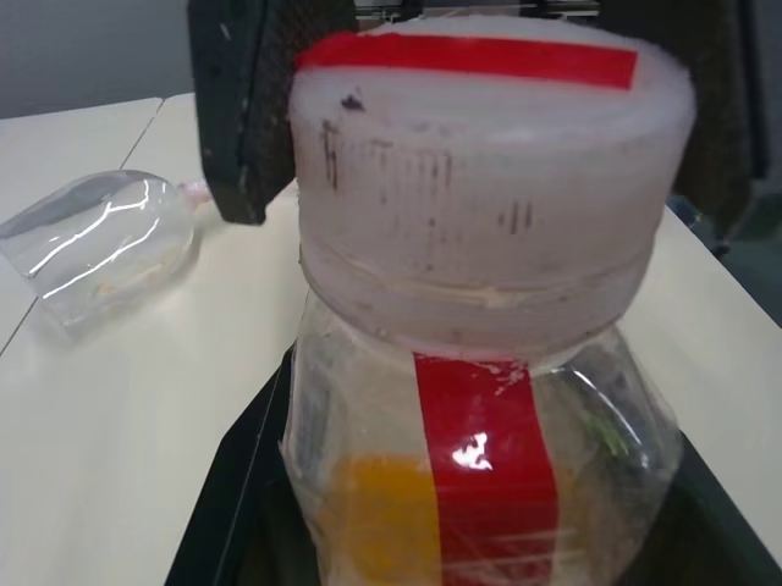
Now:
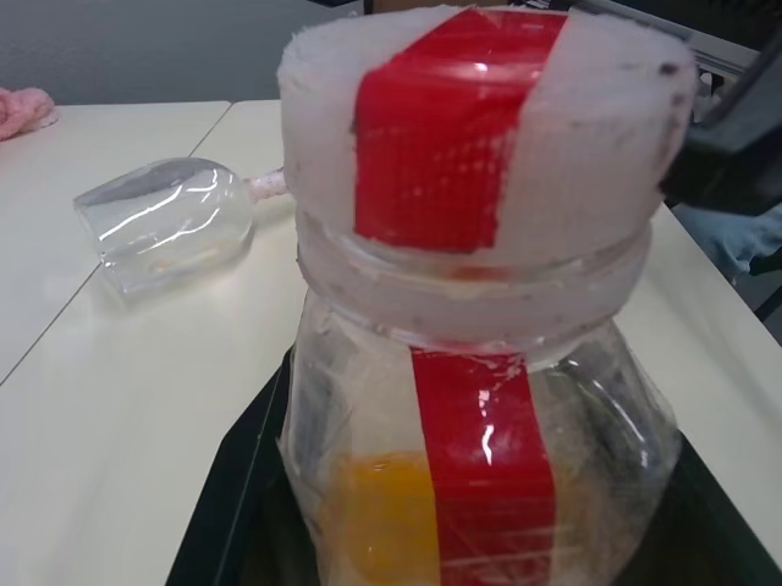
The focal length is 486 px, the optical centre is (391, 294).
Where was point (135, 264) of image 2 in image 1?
[72, 293]
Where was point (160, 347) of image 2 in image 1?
[114, 378]
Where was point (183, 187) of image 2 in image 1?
[112, 204]
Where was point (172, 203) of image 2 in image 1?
[103, 224]
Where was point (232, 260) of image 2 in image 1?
[181, 273]
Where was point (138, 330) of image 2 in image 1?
[88, 362]
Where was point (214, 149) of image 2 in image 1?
[144, 156]
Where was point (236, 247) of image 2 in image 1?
[182, 258]
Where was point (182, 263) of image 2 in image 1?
[126, 284]
